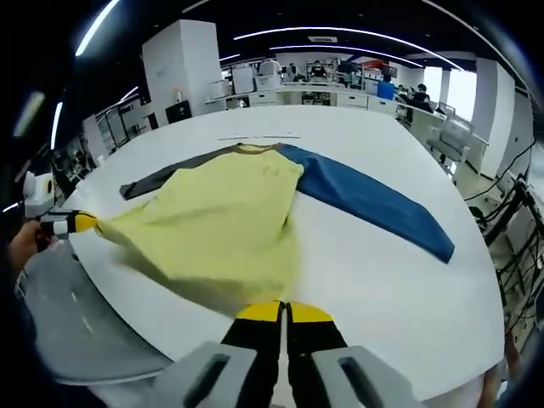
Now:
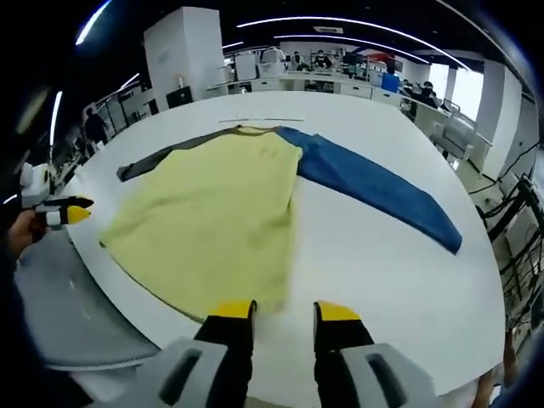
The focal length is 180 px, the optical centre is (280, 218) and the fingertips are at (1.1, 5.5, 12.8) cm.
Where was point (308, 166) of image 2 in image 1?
[306, 182]
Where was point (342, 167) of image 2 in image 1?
[339, 182]
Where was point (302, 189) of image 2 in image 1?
[299, 204]
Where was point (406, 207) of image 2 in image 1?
[400, 220]
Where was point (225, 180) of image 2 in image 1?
[229, 200]
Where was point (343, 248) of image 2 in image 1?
[340, 261]
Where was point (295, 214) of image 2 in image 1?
[294, 229]
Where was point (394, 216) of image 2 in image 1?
[387, 229]
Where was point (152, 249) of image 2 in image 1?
[161, 266]
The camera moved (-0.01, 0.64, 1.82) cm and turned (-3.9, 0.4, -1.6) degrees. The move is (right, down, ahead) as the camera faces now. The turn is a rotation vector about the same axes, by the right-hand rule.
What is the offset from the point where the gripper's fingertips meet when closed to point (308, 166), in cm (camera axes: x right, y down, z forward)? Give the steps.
In image 1: (306, 182)
Lens distortion: small
With the camera's turn undone = (306, 182) rotated by (3.9, -0.4, 1.6) degrees = (306, 170)
Disparity in y = 170 - 166 = 4 px, too small to triangulate
Depth by eye ≈ 28.7 cm
Right of the camera ≈ 4.6 cm
Down from the camera ≈ -8.7 cm
From the fingertips = (right, down, depth) - fingertips = (4.6, -8.7, 28.7) - (1.1, 5.5, 12.8) = (3.5, -14.2, 15.9) cm
Between the fingers? no
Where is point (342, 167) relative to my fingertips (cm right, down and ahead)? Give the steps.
In image 1: (339, 182)
Lens distortion: small
With the camera's turn undone = (339, 182) rotated by (3.9, -0.4, 1.6) degrees = (340, 171)
Disparity in y = 171 - 167 = 4 px, too small to triangulate
Depth by eye ≈ 28.4 cm
Right of the camera ≈ 10.5 cm
Down from the camera ≈ -8.8 cm
From the fingertips = (right, down, depth) - fingertips = (10.5, -8.8, 28.4) - (1.1, 5.5, 12.8) = (9.4, -14.3, 15.6) cm
Between the fingers? no
